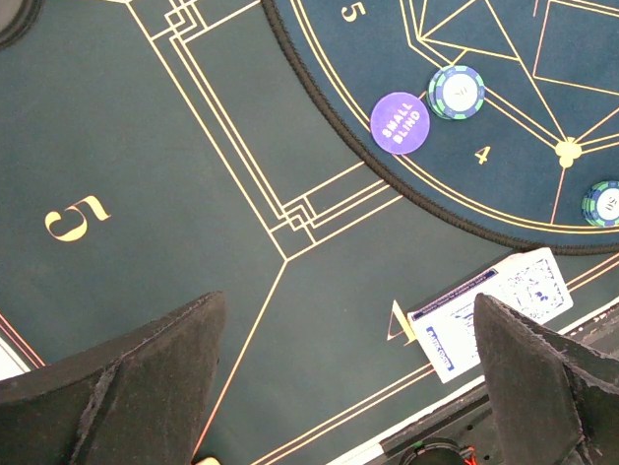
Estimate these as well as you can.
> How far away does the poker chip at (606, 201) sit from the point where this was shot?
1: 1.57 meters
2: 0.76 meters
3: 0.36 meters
3: 0.36 meters
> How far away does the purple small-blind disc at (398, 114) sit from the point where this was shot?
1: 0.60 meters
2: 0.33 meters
2: 0.33 meters
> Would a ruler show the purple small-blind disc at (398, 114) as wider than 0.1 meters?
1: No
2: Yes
1: No
